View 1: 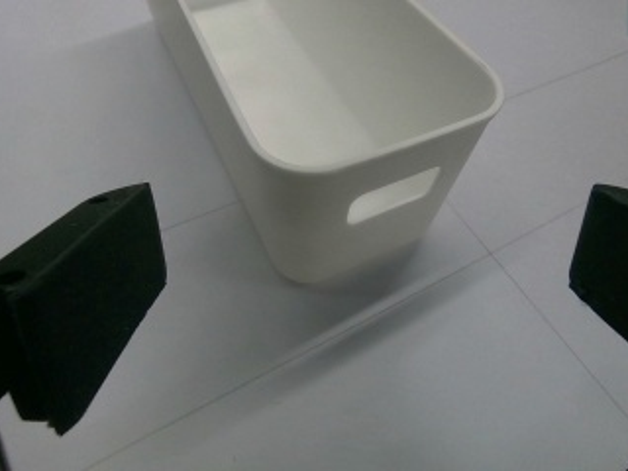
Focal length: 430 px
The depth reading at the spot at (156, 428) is 17.6 centimetres.
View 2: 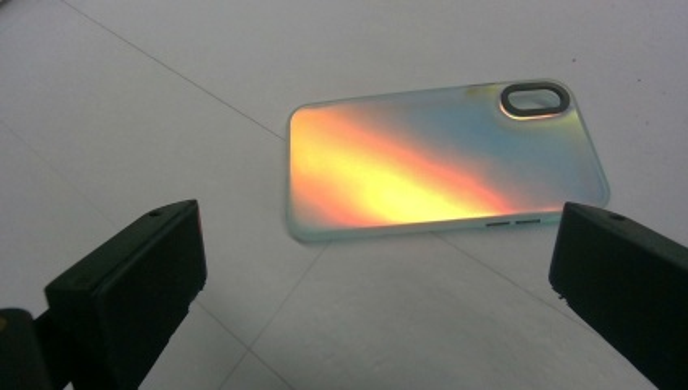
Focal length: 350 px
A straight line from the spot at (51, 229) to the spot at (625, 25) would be 34.3 centimetres long.
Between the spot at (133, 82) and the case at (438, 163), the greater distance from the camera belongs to the spot at (133, 82).
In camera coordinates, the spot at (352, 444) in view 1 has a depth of 17.3 centimetres.
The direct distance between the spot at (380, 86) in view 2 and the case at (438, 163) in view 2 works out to 5.8 centimetres.
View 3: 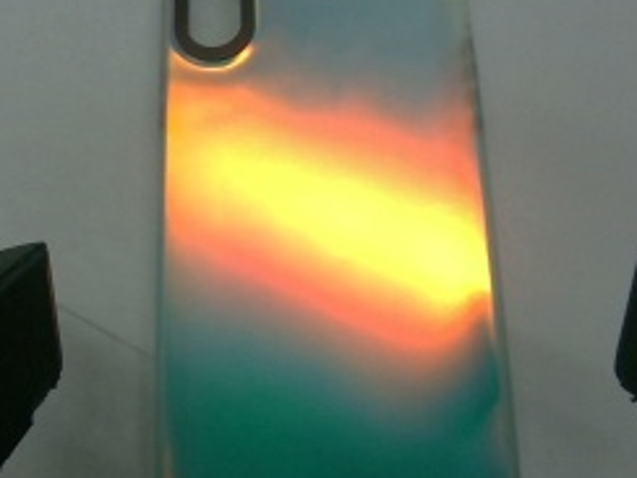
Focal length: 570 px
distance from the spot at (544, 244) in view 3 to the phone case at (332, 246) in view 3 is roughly 5.1 centimetres
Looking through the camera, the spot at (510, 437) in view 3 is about 12.9 centimetres away.
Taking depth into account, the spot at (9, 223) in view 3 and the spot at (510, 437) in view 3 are 12.7 centimetres apart.
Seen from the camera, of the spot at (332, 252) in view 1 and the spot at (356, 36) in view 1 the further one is the spot at (356, 36) in view 1.
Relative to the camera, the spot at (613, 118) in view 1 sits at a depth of 28.3 centimetres.
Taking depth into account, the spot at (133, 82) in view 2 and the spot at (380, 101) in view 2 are 16.2 centimetres apart.
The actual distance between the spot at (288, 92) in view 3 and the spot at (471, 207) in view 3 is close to 5.3 centimetres.
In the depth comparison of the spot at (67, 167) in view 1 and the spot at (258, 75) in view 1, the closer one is the spot at (67, 167) in view 1.
